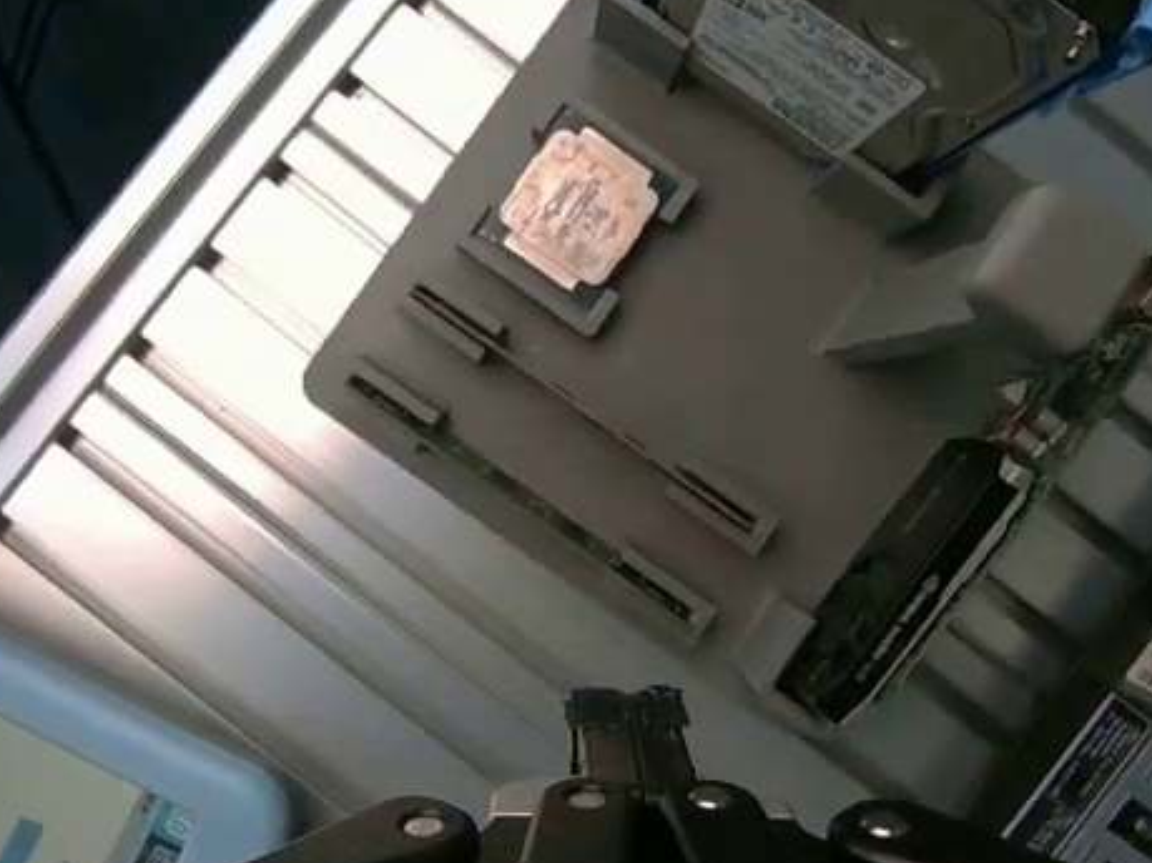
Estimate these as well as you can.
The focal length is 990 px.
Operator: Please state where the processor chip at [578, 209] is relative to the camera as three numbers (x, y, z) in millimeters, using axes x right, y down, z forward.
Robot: [5, -61, 331]
